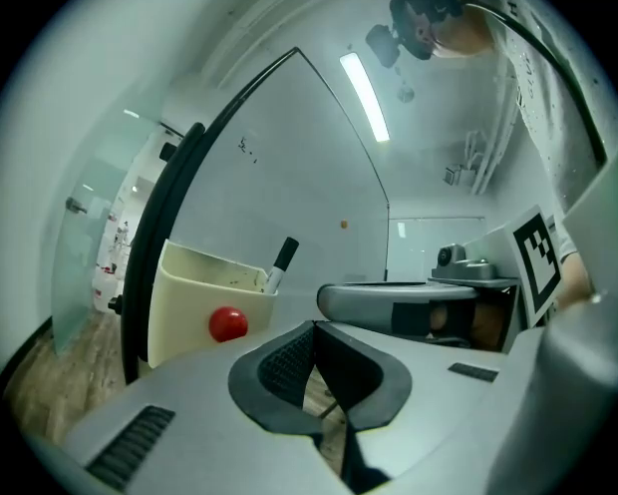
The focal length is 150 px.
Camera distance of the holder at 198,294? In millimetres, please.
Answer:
100 mm
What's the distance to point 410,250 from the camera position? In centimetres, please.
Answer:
214.2 cm
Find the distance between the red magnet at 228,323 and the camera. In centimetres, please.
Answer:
10.2 cm
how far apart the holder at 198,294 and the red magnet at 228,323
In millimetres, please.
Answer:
32 mm
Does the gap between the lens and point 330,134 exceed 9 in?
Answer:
Yep
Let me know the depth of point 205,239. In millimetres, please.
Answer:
195 mm
